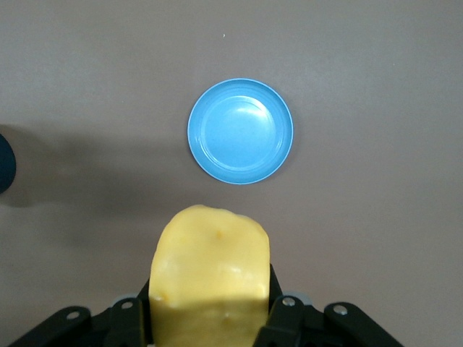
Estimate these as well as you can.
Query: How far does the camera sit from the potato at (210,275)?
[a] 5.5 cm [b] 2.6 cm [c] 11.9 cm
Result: c
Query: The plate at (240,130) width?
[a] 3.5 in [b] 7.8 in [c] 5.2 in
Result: b
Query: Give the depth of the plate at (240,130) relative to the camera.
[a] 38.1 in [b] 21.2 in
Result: b
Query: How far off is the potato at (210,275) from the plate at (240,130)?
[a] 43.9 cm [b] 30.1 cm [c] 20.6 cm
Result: a
